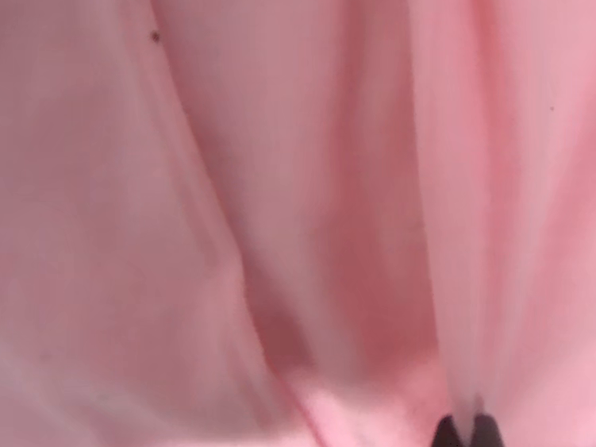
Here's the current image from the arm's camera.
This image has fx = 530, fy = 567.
- camera to the point at column 570, row 0 distance pls
Give it in mm.
- Along the camera's viewing axis, the point at column 570, row 0 is 93 millimeters out.
- Tell me the distance between the point at column 209, row 445 and the point at column 437, row 279. Give it in mm.
- The 3D distance between the point at column 209, row 445 and the point at column 437, row 279 comes to 54 millimeters.
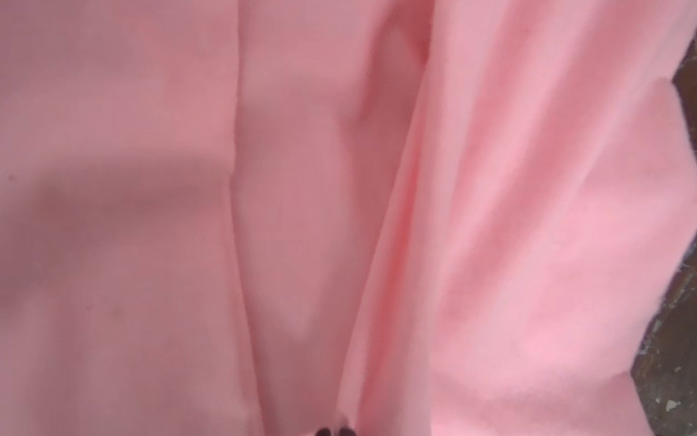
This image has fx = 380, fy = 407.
- camera to the point at column 151, row 240 distance pls
Give it in mm.
- Along the camera's viewing axis, the point at column 151, row 240 is 81 millimeters out.
- Tell me the distance between the point at column 153, row 371 and the point at column 105, row 45. Give it in mm.
- The 3D distance between the point at column 153, row 371 and the point at column 105, row 45 comes to 64 millimeters.
